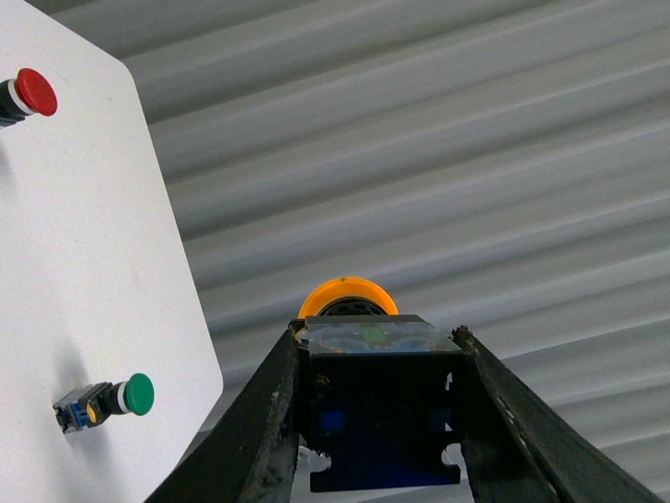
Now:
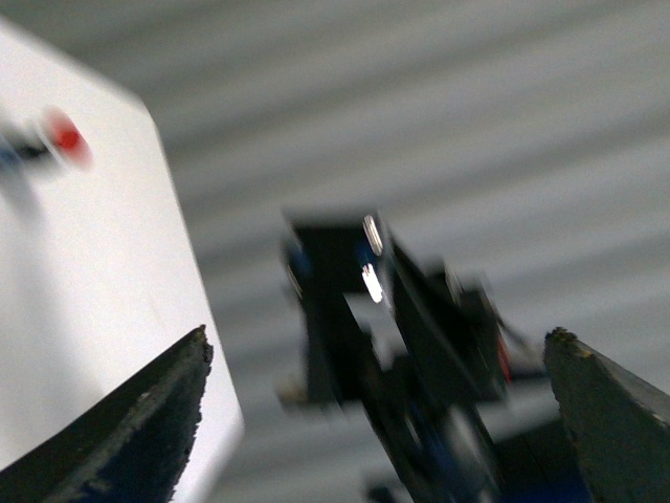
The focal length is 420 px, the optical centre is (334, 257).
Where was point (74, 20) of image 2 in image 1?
out of view
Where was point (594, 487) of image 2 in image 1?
on the gripper
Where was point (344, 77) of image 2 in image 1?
out of view
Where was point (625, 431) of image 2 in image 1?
on the gripper
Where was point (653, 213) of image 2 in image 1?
[588, 129]
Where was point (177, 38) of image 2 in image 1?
out of view
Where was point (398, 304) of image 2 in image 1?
moved
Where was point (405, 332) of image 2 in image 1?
moved
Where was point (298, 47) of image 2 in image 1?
out of view
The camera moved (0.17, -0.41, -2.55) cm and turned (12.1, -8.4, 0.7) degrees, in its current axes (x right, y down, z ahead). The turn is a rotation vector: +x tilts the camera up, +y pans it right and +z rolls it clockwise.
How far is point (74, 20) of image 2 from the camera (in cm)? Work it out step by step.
In image 1: out of view, so can't triangulate
Depth ≈ 89.6 cm
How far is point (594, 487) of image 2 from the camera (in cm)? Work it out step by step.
In image 1: it moves with the camera, so can't triangulate
Depth ≈ 8.3 cm
